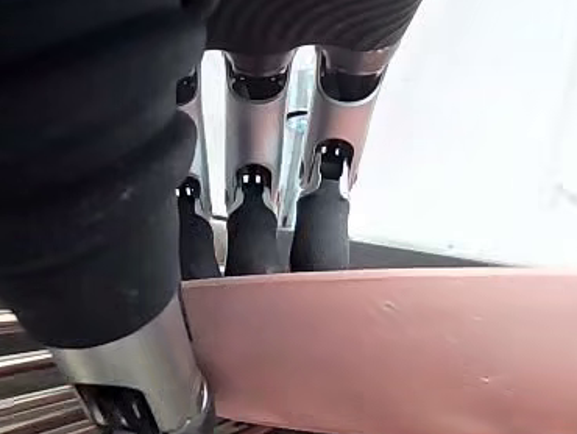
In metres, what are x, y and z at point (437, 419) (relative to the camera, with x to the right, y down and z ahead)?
(0.028, 0.038, 0.092)

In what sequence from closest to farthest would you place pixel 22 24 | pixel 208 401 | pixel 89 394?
pixel 22 24 < pixel 89 394 < pixel 208 401

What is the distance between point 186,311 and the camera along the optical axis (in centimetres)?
9.1

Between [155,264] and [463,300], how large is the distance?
53 mm

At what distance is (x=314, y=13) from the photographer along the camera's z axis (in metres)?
0.07

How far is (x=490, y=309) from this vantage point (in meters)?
0.09

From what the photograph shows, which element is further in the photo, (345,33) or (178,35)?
(345,33)

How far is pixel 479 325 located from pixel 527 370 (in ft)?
0.04

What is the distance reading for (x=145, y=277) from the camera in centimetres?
6.5

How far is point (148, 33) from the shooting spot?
4.9 centimetres

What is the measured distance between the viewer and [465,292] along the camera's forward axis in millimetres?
85

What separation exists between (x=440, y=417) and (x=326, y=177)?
77mm

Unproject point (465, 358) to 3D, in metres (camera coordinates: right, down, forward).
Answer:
(0.031, 0.026, 0.089)

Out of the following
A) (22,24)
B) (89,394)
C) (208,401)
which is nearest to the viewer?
(22,24)

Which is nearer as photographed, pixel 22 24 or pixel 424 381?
pixel 22 24

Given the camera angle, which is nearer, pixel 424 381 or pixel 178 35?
pixel 178 35

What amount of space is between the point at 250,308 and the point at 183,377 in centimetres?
1.8

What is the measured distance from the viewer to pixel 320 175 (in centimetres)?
13.7

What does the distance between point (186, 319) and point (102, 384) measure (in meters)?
0.02

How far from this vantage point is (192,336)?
0.10 meters

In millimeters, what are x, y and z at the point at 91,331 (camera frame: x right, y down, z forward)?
(-27, 15, 60)

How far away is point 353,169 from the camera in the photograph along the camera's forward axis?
6.54 inches
